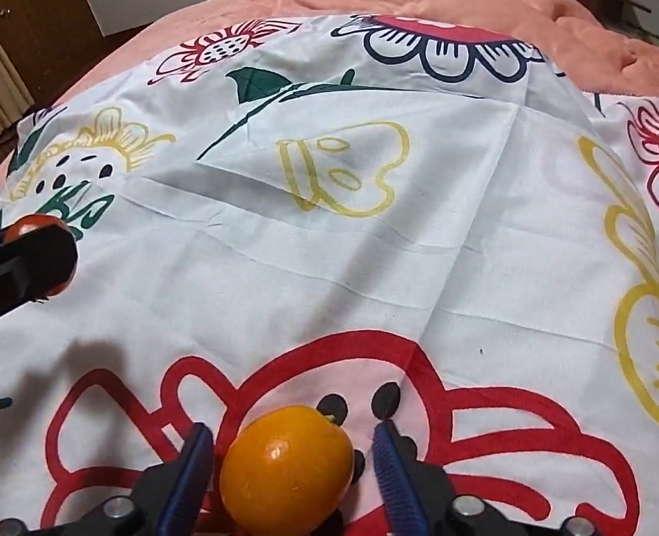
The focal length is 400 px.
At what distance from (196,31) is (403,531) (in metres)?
0.97

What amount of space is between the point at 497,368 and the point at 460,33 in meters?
0.30

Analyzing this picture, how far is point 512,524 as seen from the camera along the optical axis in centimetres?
6.4

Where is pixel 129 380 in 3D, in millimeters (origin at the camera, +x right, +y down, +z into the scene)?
(-73, 39, 126)

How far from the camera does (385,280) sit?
139mm

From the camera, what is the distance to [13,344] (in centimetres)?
12.8

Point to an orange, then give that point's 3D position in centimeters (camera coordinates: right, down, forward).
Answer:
[289,471], at (-1.0, 5.3, 9.3)

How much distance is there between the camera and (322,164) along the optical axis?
0.570ft

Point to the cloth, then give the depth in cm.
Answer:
[457,215], 15.0 cm

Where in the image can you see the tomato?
(31, 224)

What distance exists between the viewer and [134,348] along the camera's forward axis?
13.4 centimetres

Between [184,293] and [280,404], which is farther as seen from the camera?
[184,293]

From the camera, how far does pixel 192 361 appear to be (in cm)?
13.1

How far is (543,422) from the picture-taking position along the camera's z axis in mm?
100

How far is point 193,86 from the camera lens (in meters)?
0.38

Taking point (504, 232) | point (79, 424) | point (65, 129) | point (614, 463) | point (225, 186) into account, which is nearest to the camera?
point (614, 463)

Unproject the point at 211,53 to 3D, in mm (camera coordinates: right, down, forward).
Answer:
(-149, -298, 465)

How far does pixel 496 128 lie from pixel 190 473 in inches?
7.78

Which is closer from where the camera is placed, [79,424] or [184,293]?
[79,424]

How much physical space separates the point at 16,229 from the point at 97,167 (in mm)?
321
